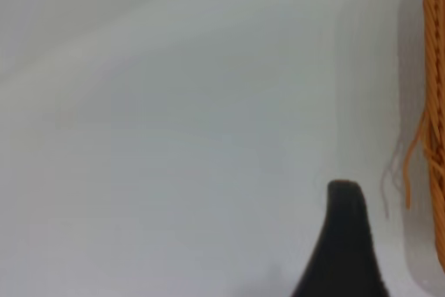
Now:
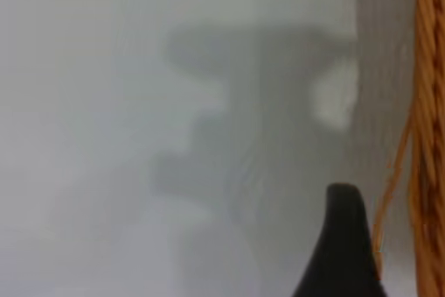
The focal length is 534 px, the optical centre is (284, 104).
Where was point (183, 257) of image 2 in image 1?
[282, 241]
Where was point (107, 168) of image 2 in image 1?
[238, 179]
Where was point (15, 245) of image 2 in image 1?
[173, 225]
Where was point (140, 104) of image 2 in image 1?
[262, 140]
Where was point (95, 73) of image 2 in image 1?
[237, 121]
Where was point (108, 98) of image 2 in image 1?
[243, 136]
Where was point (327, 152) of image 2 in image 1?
[382, 177]
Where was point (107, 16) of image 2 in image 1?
[247, 89]
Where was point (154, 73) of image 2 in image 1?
[272, 122]
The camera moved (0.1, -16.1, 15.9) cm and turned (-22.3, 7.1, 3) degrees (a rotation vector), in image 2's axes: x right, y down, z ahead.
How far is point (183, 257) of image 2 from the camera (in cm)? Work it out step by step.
Same point in image 1: (282, 241)
Lens distortion: small
Without the rotation = (282, 241) rotated by (22.3, -7.1, -3) degrees = (217, 32)
Parallax in y = 32 - 257 = -225 px
Pixels from centre = 32 - 104 = -72 px
Depth = (focal length · move down - pixels from centre · move ahead) / parallax = (534 · (-16.1) - (-72) · 15.9) / (-225) = (-8597.4 - (-1144.8)) / (-225) = -7452.6 / (-225) = 33.1 cm
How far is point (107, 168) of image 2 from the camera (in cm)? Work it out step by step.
Same point in image 1: (238, 179)
Lens distortion: small
Without the rotation = (238, 179) rotated by (22.3, -7.1, -3) degrees = (166, -29)
Parallax in y = -29 - 168 = -197 px
Pixels from centre = -29 - 104 = -133 px
Depth = (focal length · move down - pixels from centre · move ahead) / parallax = (534 · (-16.1) - (-133) · 15.9) / (-197) = (-8597.4 - (-2114.7)) / (-197) = -6482.7 / (-197) = 32.9 cm
